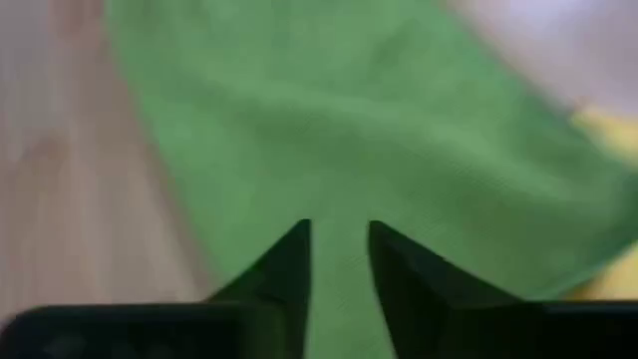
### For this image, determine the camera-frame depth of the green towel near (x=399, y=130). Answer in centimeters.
roughly 18.1 centimeters

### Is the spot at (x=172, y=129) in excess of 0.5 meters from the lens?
no

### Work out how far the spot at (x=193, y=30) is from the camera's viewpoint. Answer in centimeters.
roughly 22.2 centimeters

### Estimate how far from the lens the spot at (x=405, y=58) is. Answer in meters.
roughly 0.195 meters

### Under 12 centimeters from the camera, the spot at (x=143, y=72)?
no

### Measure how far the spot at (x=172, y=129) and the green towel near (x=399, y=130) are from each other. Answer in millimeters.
roughly 136 millimeters

